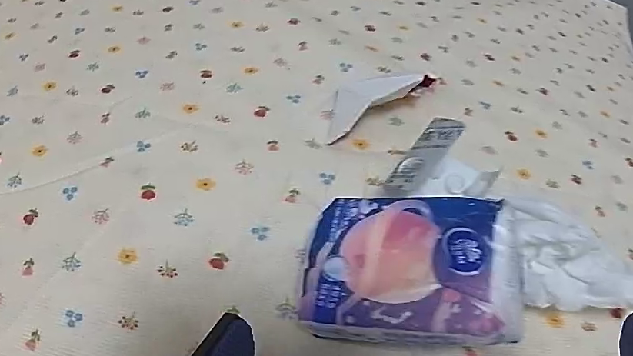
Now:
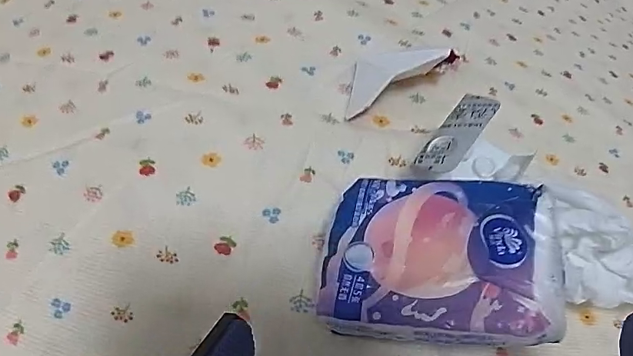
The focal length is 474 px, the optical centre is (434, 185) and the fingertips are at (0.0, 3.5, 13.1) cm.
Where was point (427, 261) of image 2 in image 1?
[395, 271]
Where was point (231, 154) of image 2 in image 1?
[223, 178]
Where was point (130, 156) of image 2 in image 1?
[132, 182]
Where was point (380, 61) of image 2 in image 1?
[359, 87]
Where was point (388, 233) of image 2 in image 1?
[360, 246]
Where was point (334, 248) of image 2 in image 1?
[313, 261]
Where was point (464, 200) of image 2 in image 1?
[429, 215]
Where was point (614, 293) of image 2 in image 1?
[576, 297]
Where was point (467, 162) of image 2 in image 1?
[438, 180]
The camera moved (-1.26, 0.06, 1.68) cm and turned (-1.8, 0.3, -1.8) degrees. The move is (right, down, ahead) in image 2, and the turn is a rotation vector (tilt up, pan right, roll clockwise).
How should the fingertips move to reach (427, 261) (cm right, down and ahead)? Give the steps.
In image 1: (395, 271)
Lens distortion: small
With the camera's turn undone = (395, 271) rotated by (1.8, -0.3, 1.8) degrees = (390, 254)
Parallax in x = 390 - 427 = -37 px
Pixels from centre = 390 - 434 = -44 px
Depth = (focal length * move right - pixels from centre * move ahead) / parallax = (474 * (-1.26) - (-44) * 1.68) / (-37) = (-597.24 - (-73.92)) / (-37) = -523.32 / (-37) = 14.1 cm
Right of the camera = (x - centre x) * depth / focal length = (427 - 434) * 14.1 / 474 = -0.2 cm
Down from the camera = (y - centre y) * depth / focal length = (261 - 185) * 14.1 / 474 = 2.3 cm
Offset = (right, down, depth) - fingertips = (-0.2, 2.3, 14.1) - (0.0, 3.5, 13.1) = (-0.2, -1.2, 1.0) cm
Between the fingers? maybe
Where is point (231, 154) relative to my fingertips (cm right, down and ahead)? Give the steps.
In image 1: (223, 178)
Lens distortion: too large to triangulate
Depth ≈ 17.1 cm
Right of the camera ≈ -7.9 cm
Down from the camera ≈ -1.2 cm
Offset = (right, down, depth) - fingertips = (-7.9, -1.2, 17.1) - (0.0, 3.5, 13.1) = (-7.9, -4.7, 4.0) cm
Between the fingers? no
